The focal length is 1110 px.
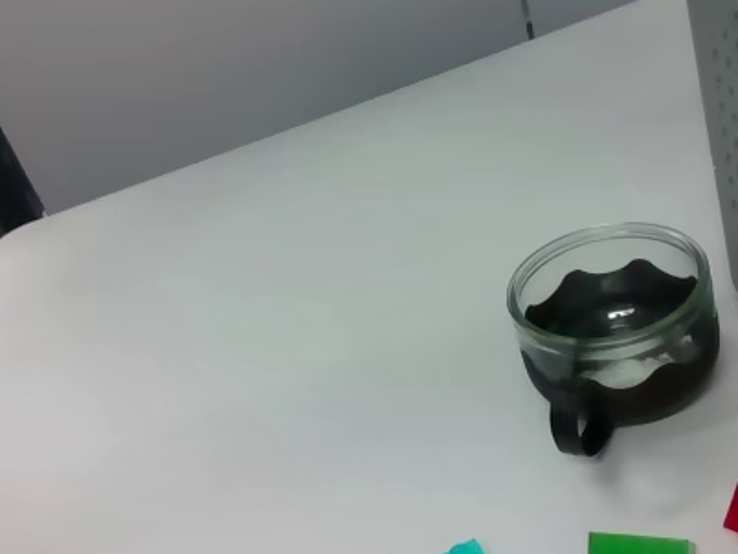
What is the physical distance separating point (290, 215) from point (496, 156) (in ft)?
0.384

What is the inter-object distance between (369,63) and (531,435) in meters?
0.469

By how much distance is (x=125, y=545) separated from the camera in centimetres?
44.1

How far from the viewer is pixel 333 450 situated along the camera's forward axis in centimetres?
45.1

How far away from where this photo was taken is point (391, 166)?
0.625 m

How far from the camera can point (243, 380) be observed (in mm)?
506

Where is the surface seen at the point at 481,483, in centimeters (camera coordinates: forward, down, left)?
(41.1, 7.7, -4.2)

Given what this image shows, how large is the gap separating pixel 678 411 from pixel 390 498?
11.2 cm

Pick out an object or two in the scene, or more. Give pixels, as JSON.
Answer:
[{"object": "glass teacup", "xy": [612, 323]}]

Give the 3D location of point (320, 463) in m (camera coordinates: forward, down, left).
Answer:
(0.447, 0.075, 0.020)

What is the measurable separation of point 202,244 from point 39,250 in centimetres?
11.5

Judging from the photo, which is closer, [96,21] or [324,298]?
[324,298]

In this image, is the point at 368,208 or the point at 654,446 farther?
the point at 368,208

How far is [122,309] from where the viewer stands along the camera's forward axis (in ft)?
1.925

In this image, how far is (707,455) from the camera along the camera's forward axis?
390mm

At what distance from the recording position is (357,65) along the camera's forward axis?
83.2 cm

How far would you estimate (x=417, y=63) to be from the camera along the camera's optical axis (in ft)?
2.755

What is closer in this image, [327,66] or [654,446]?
[654,446]
